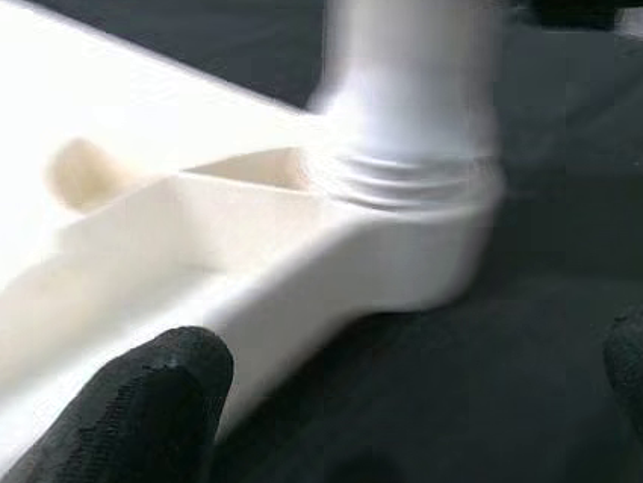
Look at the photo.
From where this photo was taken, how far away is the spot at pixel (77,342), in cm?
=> 16.6
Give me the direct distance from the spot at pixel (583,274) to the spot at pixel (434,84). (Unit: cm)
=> 10.2
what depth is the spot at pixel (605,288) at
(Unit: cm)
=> 20.4
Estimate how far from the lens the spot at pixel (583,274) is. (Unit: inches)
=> 8.3
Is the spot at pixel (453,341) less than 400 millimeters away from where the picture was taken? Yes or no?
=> Yes.
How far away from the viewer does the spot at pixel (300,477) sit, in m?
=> 0.147
